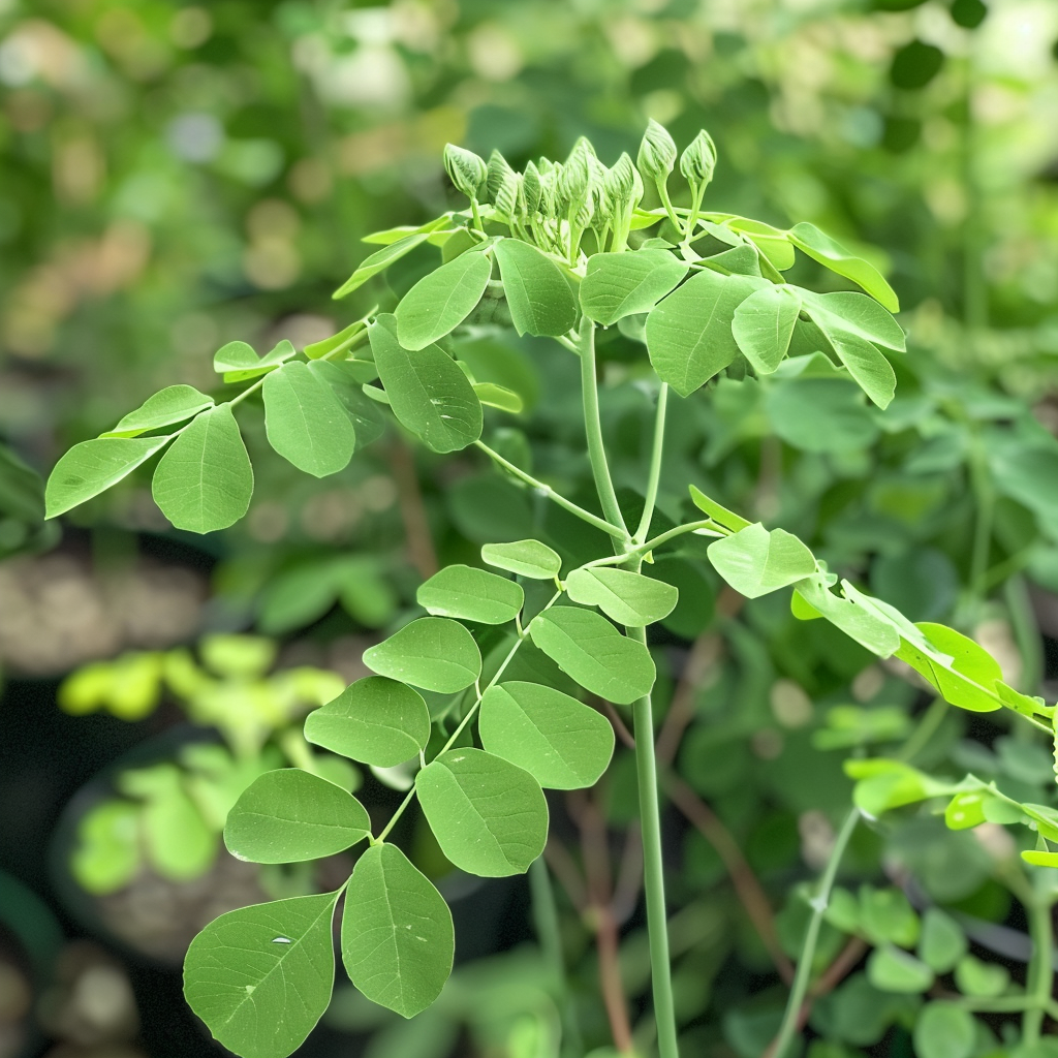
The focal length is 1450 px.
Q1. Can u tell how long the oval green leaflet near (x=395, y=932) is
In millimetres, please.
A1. roughly 23 mm

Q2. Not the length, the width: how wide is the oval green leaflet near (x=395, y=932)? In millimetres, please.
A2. roughly 15 mm

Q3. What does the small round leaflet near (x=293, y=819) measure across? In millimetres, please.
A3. roughly 13 mm

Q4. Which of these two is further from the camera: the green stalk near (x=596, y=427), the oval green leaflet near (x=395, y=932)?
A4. the green stalk

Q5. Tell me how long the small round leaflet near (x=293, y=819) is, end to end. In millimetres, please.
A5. roughly 20 mm

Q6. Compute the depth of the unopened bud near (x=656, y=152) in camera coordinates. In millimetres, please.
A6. roughly 221 mm

